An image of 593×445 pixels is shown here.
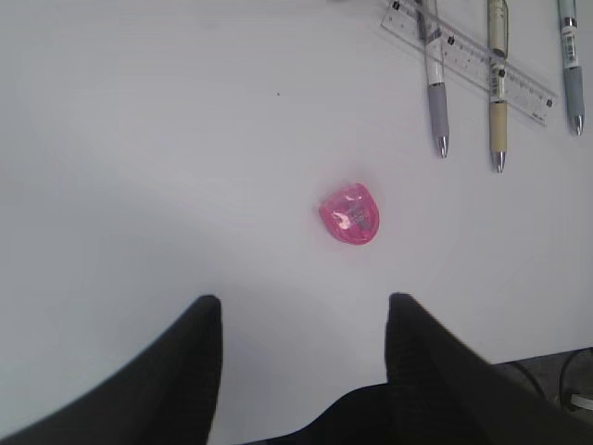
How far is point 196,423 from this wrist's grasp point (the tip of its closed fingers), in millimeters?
36

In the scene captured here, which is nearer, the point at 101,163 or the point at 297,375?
the point at 101,163

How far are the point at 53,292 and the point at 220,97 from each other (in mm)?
162

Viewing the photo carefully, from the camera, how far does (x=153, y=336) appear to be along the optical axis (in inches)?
11.80

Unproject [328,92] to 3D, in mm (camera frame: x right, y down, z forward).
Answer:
(22, -83, 328)

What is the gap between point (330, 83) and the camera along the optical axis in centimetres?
32.8

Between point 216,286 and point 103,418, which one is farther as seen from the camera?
point 216,286

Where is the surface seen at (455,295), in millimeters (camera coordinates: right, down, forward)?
(125, 69, 362)

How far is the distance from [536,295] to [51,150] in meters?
0.380

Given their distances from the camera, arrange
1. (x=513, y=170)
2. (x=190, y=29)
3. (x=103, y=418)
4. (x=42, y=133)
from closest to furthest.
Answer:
(x=103, y=418) < (x=42, y=133) < (x=190, y=29) < (x=513, y=170)

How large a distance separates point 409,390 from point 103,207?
0.242 metres

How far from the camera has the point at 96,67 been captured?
11.24 inches

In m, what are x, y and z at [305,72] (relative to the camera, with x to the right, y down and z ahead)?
(0.005, -0.095, 0.323)

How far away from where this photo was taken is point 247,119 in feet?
1.025

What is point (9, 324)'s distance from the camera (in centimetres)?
27.6

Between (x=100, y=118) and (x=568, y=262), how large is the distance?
1.253 ft

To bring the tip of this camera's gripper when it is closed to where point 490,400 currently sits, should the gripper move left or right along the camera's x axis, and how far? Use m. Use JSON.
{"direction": "right", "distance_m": 0.028}

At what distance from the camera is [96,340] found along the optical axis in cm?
29.0

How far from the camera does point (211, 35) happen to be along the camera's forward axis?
0.304 m

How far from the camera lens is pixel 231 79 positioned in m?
0.308

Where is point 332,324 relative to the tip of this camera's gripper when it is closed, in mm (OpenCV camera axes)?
(23, 54, 214)

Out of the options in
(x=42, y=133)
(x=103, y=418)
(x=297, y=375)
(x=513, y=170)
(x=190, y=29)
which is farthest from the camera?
(x=513, y=170)

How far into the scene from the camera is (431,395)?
0.086 m

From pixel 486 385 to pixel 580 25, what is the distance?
414 millimetres

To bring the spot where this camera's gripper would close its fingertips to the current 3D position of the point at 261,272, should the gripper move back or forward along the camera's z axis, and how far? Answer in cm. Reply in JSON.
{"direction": "forward", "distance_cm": 19.8}

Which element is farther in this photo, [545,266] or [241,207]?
[545,266]

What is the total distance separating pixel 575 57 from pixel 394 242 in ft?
0.711
